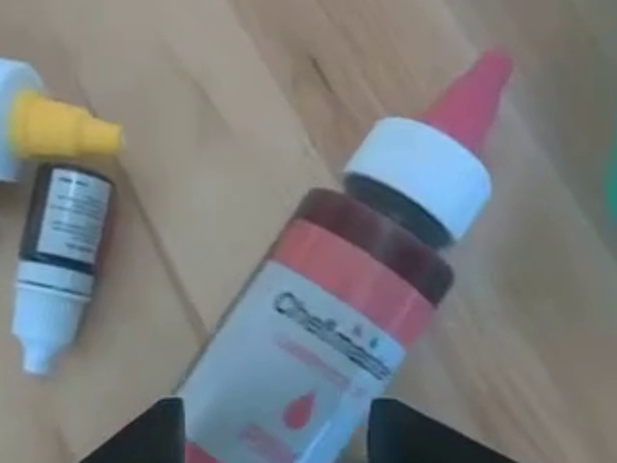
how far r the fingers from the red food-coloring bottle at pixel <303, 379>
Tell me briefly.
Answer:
roughly 0.9 centimeters
